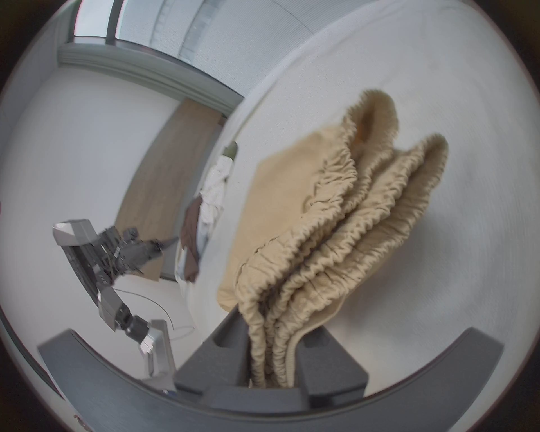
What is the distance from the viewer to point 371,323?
0.256 feet

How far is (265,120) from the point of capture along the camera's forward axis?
15.11 inches

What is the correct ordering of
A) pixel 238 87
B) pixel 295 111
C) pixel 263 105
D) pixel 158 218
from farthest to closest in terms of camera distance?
pixel 238 87 → pixel 158 218 → pixel 263 105 → pixel 295 111

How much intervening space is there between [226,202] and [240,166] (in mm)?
112

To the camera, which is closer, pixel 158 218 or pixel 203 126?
pixel 158 218

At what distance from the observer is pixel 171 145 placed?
91.8 cm

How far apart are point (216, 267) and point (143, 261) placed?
17.0cm

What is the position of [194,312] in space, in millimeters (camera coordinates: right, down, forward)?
(-235, 297, 374)

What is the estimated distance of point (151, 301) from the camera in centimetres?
74.6

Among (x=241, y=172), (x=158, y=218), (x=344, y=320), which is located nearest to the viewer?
(x=344, y=320)

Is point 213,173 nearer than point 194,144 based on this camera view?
Yes

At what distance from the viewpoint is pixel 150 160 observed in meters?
0.826

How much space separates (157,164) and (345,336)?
124.8cm

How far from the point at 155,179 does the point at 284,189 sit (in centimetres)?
108.3

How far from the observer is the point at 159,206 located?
0.847 metres

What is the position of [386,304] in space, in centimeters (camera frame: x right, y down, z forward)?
(8.2, 6.2, 7.6)

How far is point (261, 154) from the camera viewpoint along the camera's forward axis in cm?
32.0

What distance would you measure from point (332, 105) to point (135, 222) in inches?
45.00

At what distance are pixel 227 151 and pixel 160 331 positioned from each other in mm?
663

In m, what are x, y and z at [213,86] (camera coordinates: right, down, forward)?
(-0.464, -1.075, 0.908)

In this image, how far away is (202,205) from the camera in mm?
486

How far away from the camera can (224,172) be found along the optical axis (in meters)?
0.461
